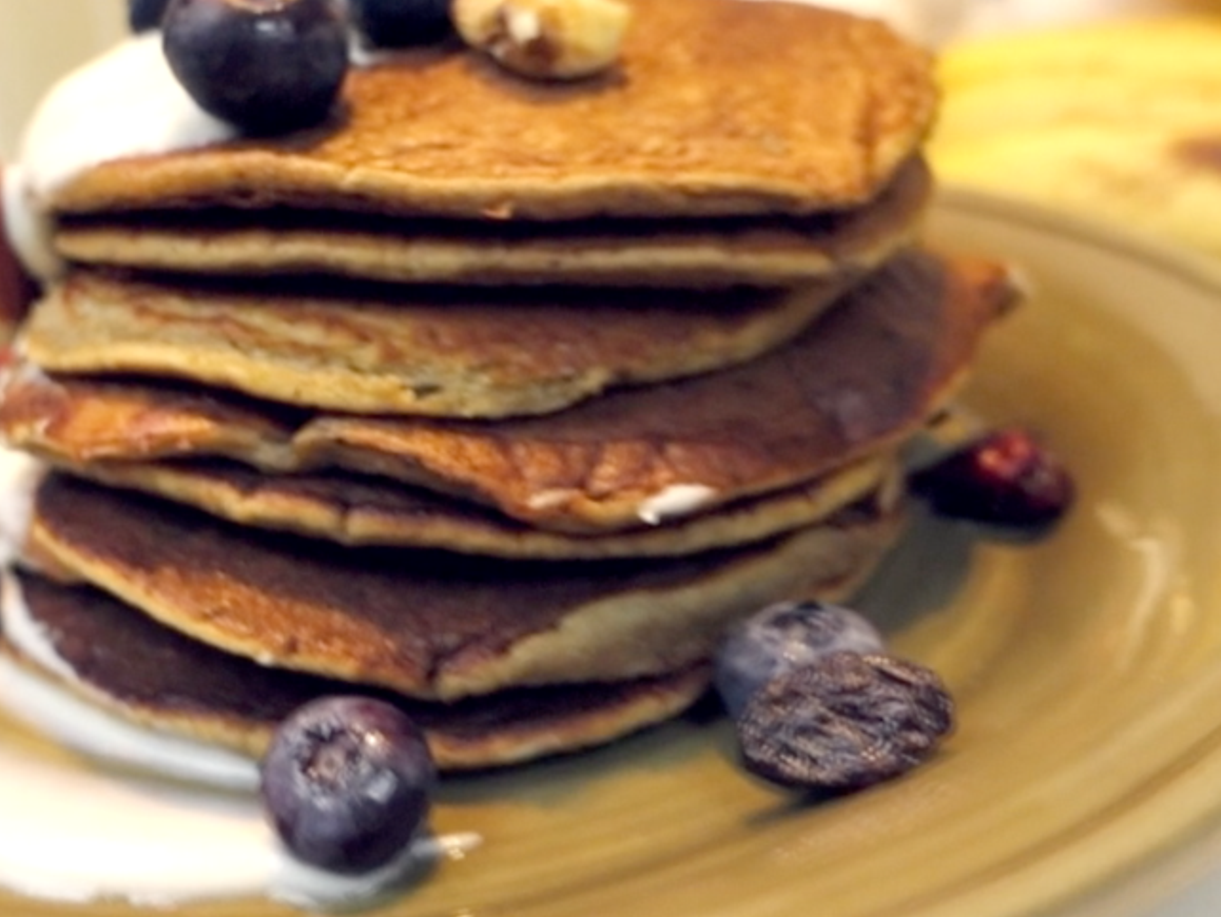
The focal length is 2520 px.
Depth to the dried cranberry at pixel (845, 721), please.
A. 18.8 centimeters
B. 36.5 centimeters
A
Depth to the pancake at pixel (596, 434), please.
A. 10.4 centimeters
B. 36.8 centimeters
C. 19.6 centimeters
C
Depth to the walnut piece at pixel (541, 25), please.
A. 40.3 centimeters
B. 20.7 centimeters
B
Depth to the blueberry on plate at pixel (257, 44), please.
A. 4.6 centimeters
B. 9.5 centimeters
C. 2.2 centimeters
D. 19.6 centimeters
D
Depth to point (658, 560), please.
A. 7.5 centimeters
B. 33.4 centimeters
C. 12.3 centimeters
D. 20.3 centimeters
D
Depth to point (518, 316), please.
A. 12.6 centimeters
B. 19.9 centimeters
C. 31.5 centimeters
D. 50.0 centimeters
B
